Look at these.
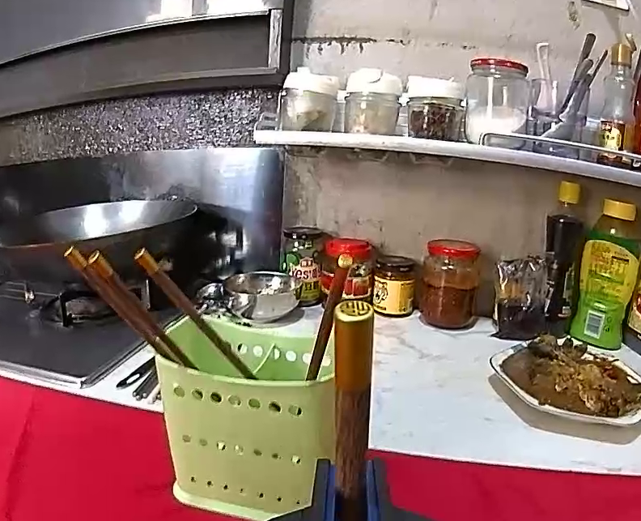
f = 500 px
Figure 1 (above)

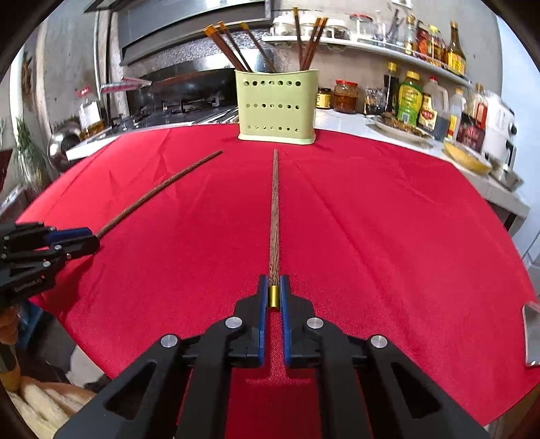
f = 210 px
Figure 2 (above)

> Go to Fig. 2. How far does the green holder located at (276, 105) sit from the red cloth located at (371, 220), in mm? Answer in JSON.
{"answer_mm": 247}
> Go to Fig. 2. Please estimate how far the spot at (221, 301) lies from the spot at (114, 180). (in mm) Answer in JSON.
{"answer_mm": 300}
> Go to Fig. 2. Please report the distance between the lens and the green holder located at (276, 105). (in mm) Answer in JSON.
{"answer_mm": 302}
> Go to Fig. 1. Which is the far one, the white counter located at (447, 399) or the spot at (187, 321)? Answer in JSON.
{"answer": "white counter located at (447, 399)"}
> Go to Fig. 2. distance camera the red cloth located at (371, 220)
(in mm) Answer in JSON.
{"answer_mm": 186}
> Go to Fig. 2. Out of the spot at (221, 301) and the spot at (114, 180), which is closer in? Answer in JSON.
{"answer": "spot at (221, 301)"}
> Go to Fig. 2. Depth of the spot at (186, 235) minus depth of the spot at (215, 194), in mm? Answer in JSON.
{"answer_mm": -46}
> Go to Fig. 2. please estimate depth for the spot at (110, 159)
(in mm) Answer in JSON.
{"answer_mm": 357}
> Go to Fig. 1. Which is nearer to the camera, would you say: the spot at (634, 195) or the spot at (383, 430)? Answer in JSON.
{"answer": "spot at (383, 430)"}
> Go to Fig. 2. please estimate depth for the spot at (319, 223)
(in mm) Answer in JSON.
{"answer_mm": 183}
